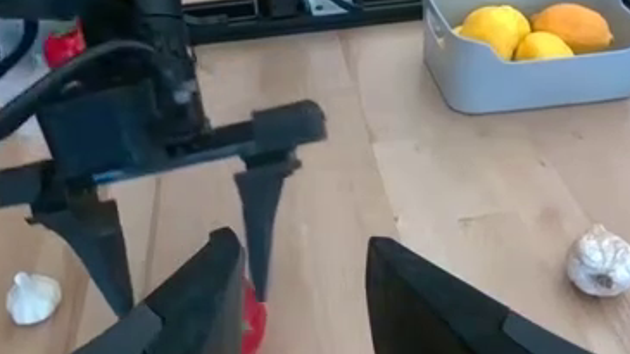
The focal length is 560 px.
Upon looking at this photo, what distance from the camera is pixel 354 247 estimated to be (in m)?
0.423

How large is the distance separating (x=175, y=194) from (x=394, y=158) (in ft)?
0.628

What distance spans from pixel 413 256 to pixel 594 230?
13.16 inches

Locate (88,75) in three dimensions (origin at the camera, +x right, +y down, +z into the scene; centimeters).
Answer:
(-9.7, -4.3, 22.9)

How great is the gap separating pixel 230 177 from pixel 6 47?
30.2cm

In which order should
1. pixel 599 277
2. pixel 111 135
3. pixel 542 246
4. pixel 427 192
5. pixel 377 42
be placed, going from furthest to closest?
1. pixel 377 42
2. pixel 427 192
3. pixel 542 246
4. pixel 599 277
5. pixel 111 135

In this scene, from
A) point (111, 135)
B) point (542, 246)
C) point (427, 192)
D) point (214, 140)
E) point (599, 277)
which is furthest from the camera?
point (427, 192)

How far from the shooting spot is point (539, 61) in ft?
1.607

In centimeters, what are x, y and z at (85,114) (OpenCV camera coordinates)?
(-9.6, -2.6, 22.4)

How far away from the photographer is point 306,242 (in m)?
0.428

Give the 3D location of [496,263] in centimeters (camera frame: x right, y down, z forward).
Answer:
(12.6, 6.0, 40.9)

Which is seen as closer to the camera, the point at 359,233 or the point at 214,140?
the point at 214,140

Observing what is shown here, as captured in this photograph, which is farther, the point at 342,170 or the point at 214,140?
the point at 342,170

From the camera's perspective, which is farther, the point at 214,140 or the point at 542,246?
the point at 542,246

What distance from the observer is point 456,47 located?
0.491m

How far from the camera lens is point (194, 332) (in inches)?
2.60

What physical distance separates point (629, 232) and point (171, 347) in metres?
0.438

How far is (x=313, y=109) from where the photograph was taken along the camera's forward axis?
0.898 feet

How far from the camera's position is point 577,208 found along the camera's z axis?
17.54 inches

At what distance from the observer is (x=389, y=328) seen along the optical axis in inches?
3.74

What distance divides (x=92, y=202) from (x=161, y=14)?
0.365 feet

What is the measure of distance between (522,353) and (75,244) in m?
0.273

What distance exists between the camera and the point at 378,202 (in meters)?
0.456
